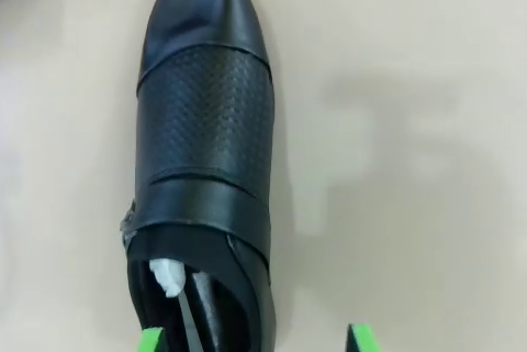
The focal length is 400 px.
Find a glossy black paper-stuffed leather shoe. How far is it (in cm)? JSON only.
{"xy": [197, 228], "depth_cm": 17.4}
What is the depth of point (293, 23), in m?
0.223
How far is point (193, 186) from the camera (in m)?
0.179
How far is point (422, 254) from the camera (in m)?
0.244
